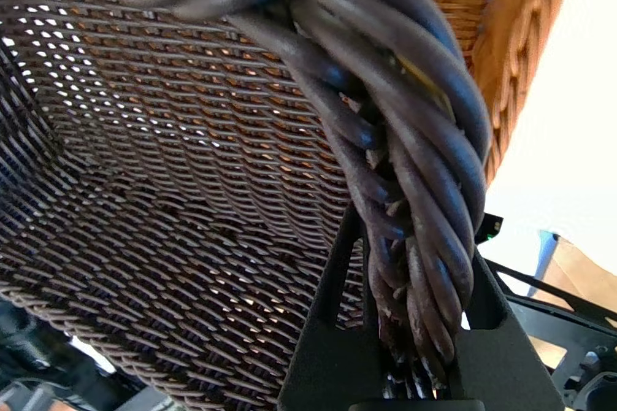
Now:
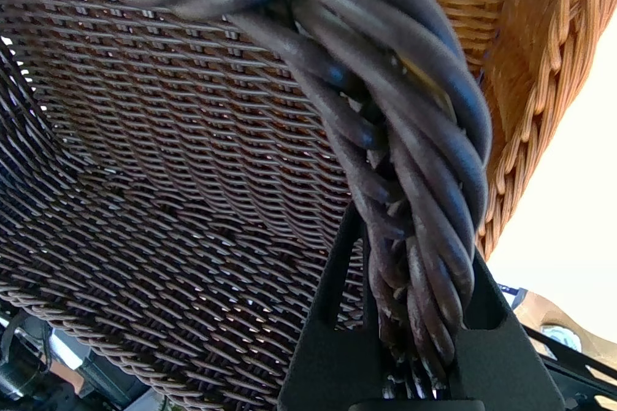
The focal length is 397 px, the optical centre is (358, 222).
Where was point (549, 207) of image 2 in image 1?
[560, 149]
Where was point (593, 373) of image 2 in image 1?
[613, 324]
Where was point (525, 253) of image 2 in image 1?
[538, 200]
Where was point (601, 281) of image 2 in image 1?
[616, 225]
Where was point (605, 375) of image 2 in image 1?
out of view
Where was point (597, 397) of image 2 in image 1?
out of view
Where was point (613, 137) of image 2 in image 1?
out of view
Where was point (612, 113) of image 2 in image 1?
out of view
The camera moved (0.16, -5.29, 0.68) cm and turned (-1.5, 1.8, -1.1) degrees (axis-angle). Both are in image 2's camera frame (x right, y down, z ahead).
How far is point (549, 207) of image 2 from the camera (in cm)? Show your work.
In image 1: (560, 149)
Lens distortion: small
Corrected for the turn = (560, 149) rotated by (1.5, -1.8, 1.1) degrees = (547, 143)
Shift in y = 143 - 207 = -64 px
Pixels from centre = 143 - 222 = -79 px
Depth = (focal length * move down - pixels from centre * move ahead) / shift = (397 * (-5.29) - (-79) * 0.68) / (-64) = (-2100.13 - (-53.72)) / (-64) = -2046.41 / (-64) = 32.0 cm
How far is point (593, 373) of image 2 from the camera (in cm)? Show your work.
In image 1: (613, 324)
Lens distortion: small
Corrected for the turn = (613, 324) rotated by (1.5, -1.8, 1.1) degrees = (592, 316)
Shift in y = 316 - 373 = -57 px
Pixels from centre = 316 - 222 = 94 px
Depth = (focal length * move down - pixels from centre * move ahead) / shift = (397 * (-5.29) - 94 * 0.68) / (-57) = (-2100.13 - 63.92) / (-57) = -2164.05 / (-57) = 38.0 cm
